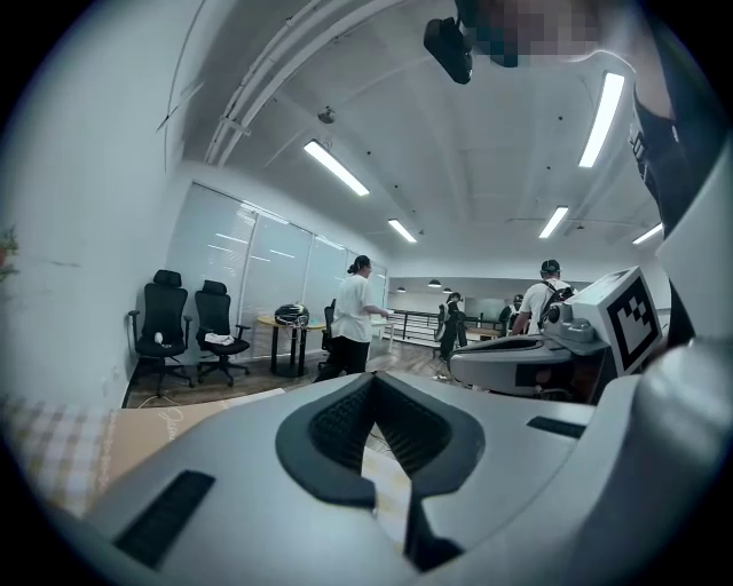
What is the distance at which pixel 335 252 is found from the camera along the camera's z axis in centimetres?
367.3

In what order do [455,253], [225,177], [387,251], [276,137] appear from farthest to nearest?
[387,251], [455,253], [276,137], [225,177]

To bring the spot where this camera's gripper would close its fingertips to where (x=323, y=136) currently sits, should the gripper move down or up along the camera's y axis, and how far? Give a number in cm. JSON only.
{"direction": "up", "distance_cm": 230.4}

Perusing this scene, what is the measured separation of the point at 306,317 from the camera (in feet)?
6.915

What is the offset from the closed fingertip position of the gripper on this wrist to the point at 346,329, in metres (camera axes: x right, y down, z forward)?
(-0.225, 0.330, 1.512)

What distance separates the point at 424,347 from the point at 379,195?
4221 mm

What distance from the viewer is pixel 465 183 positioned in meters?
2.892

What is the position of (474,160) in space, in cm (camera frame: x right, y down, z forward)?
(180.1, -219.7, 228.3)

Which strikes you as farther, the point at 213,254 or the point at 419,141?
the point at 419,141

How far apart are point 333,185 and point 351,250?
4.953ft

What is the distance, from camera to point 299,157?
242.6 cm

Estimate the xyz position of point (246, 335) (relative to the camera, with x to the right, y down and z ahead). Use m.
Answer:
(-1.823, 0.700, 2.225)

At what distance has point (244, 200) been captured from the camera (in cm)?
202.2

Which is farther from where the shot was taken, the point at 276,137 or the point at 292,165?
the point at 292,165

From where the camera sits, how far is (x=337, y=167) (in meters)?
1.986

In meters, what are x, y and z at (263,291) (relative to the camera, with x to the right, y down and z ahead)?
(-1.626, 0.034, 2.442)

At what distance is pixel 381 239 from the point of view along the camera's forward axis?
530.1cm

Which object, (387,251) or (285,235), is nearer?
(285,235)

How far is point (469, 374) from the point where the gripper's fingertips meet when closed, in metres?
0.084

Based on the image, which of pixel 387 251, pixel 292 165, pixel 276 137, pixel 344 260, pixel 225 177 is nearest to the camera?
pixel 225 177

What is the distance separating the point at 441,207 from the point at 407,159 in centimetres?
167.0

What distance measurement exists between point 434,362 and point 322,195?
13.831ft

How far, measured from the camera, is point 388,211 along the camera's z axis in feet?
13.113

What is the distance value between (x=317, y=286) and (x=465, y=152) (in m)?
3.569

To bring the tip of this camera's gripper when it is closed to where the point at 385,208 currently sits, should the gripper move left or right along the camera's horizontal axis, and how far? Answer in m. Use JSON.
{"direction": "right", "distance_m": 0.382}

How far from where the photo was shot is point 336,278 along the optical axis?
12.253 feet

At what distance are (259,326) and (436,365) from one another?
3308mm
